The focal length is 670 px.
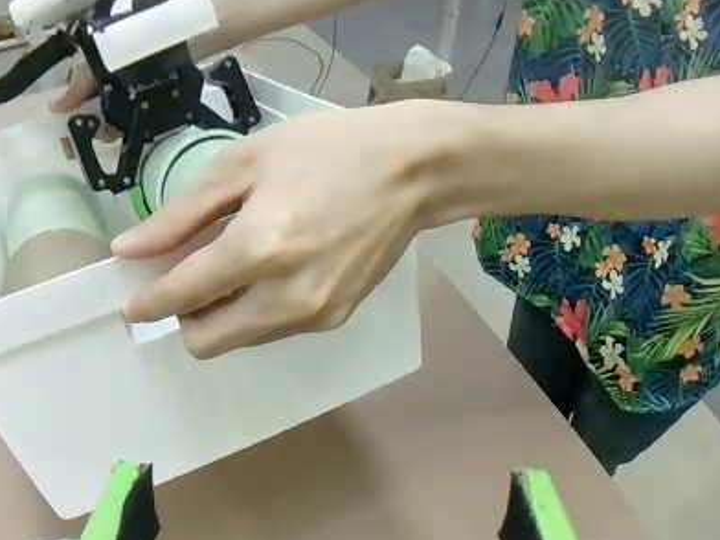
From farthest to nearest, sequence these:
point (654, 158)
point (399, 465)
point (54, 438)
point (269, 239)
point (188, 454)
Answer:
point (399, 465) > point (188, 454) > point (54, 438) > point (654, 158) > point (269, 239)

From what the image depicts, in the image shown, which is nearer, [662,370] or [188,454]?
[188,454]

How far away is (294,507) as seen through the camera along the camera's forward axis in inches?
20.67

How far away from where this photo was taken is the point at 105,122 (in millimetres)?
462

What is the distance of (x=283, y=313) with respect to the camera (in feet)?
0.880

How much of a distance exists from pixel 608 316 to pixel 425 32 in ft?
9.893

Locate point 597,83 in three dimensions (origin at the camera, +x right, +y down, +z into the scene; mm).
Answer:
(214, -164, 548)

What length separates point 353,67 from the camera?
2.954 metres

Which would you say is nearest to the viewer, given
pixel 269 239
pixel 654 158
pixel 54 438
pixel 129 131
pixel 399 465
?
pixel 269 239

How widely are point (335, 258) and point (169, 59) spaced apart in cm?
24.9

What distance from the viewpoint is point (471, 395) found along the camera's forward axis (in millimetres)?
627

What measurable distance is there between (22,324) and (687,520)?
67.91 inches

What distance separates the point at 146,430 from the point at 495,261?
50.4cm

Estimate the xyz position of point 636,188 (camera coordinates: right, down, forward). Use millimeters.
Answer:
(137, -40, 305)

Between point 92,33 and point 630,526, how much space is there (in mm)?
588

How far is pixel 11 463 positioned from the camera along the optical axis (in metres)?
0.512

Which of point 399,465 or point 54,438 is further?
point 399,465

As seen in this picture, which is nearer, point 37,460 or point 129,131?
point 37,460

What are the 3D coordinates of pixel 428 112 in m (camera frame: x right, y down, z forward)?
(0.030, -0.067, 0.277)

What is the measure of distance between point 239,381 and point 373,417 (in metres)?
0.238

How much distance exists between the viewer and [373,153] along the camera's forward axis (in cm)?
26.7

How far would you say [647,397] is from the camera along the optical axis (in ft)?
2.130

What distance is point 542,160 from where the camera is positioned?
0.288 meters
